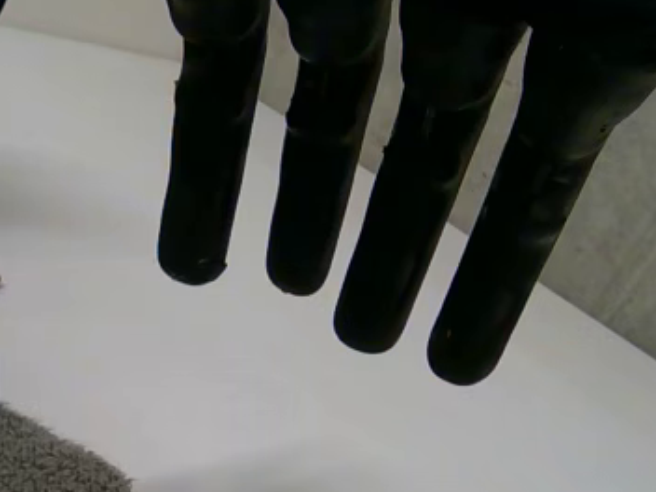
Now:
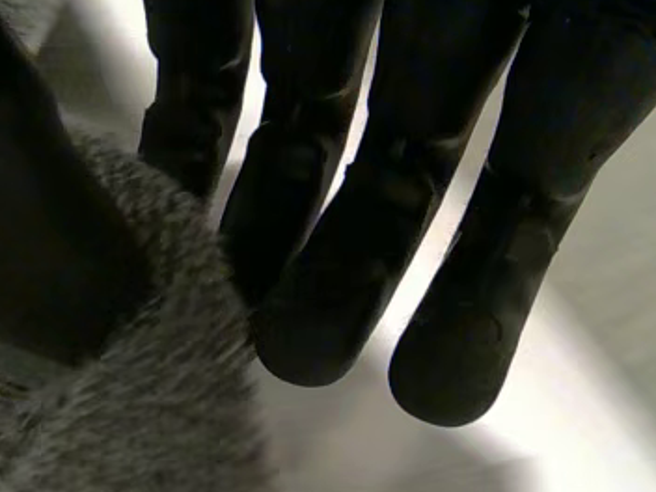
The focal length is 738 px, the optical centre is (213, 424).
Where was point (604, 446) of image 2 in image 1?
[644, 406]
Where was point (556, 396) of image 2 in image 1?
[576, 369]
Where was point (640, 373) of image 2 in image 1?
[652, 323]
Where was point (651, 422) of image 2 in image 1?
out of view
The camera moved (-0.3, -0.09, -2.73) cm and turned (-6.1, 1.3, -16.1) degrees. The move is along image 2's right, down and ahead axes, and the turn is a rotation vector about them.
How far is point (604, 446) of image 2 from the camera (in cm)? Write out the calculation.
Match in image 1: (644, 406)
Lens distortion: small
Corrected for the turn = (644, 406) rotated by (6.1, -1.3, 16.1) degrees = (621, 446)
Shift in x = 621 - 604 = 17 px
Pixels from centre = 621 - 213 = 408 px
Depth = (focal length × move right - pixels from centre × move ahead) / shift = (738 × (-0.3) - 408 × (-2.73)) / 17 = (-221.4 - (-1113.84)) / 17 = 892.44 / 17 = 52.5 cm
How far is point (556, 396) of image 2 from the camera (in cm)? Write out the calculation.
Match in image 1: (576, 369)
Lens distortion: small
Corrected for the turn = (576, 369) rotated by (6.1, -1.3, 16.1) degrees = (570, 392)
Shift in x = 570 - 556 = 14 px
Pixels from centre = 570 - 213 = 357 px
Depth = (focal length × move right - pixels from centre × move ahead) / shift = (738 × (-0.3) - 357 × (-2.73)) / 14 = (-221.4 - (-974.61)) / 14 = 753.21 / 14 = 53.8 cm
